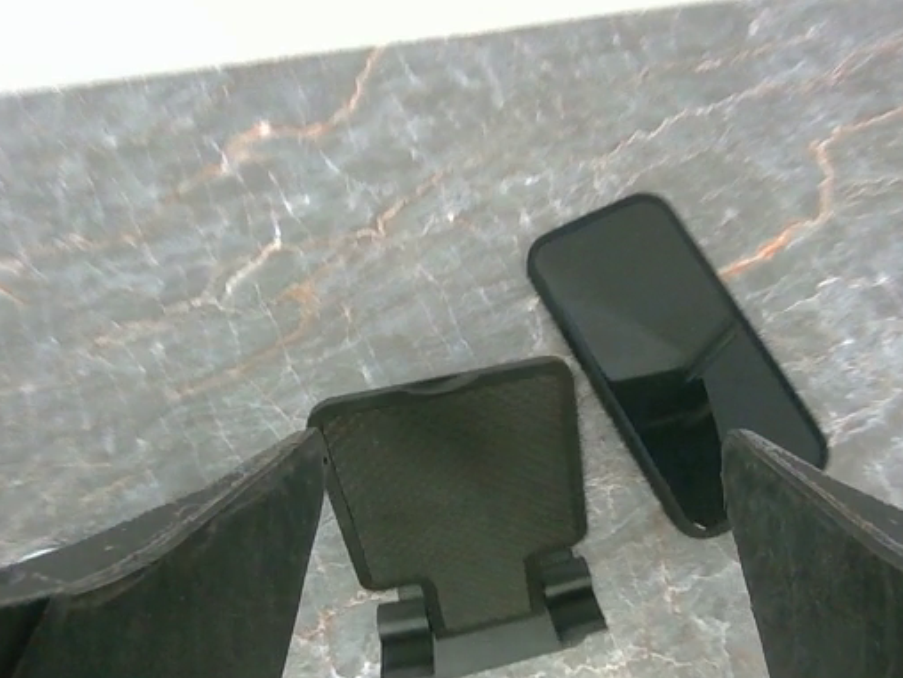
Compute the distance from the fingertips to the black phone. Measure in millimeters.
166
